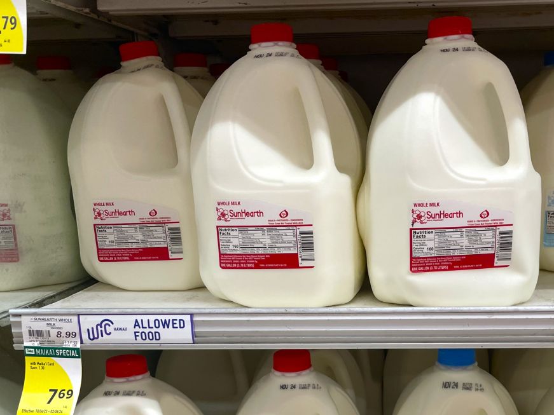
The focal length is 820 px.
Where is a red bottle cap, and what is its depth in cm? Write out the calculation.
Position in the image: (271, 33)
Endpoints: (250, 34), (292, 32)
Apparent size = sqrt((292 - 250)^2 + (34 - 32)^2) = 42 px
True size: about 3.9 cm
Distance = focal length * true size / apparent size = 820 * 3.9 / 42 = 76.1 cm
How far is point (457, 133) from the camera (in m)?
0.744
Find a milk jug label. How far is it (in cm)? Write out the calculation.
Position in the image: (458, 236)
Endpoints: (409, 234), (511, 238)
Apparent size = sqrt((511 - 409)^2 + (238 - 234)^2) = 102 px
True size: about 9.2 cm
Distance = focal length * true size / apparent size = 820 * 9.2 / 102 = 74.0 cm
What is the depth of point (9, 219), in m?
0.847
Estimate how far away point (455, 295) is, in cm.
74.6
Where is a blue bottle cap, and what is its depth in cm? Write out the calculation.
Position in the image: (456, 357)
Endpoints: (438, 357), (474, 357)
Apparent size = 474 - 438 = 36 px
True size: about 3.6 cm
Distance = focal length * true size / apparent size = 820 * 3.6 / 36 = 82.0 cm
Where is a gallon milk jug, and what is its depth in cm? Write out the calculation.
Position in the image: (451, 180)
Endpoints: (449, 17), (451, 304)
Apparent size = sqrt((451 - 449)^2 + (304 - 17)^2) = 287 px
True size: about 26.0 cm
Distance = focal length * true size / apparent size = 820 * 26.0 / 287 = 74.3 cm
